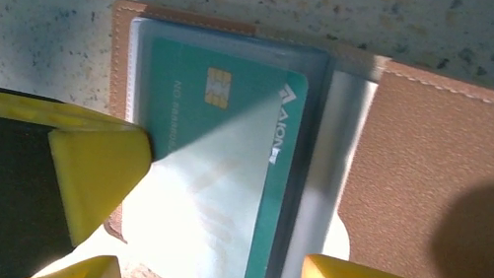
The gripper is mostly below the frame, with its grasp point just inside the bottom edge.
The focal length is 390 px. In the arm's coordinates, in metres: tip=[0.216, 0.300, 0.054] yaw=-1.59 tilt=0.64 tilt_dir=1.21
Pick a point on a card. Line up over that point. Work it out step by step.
Card: at (223, 147)
Where the gripper would land: (263, 228)
Error right in the picture ≈ -0.014 m
Error up in the picture ≈ 0.023 m
Picture right, in the arm's axes = (cos(yaw), sin(yaw)) = (cos(-1.59), sin(-1.59)) = (-0.019, -1.000)
Picture up, in the arm's axes = (-sin(yaw), cos(yaw)) = (1.000, -0.019)
Move = error right × picture right + error up × picture up = -0.014 × (-0.019, -1.000) + 0.023 × (1.000, -0.019) = (0.023, 0.014) m
Target = tip + move = (0.216, 0.300) + (0.023, 0.014) = (0.239, 0.314) m
Distance to move = √(0.023² + 0.014²) = 0.027 m
Lined up to begin with (within 0.02 m)? 0.027 ≥ 0.02, so no
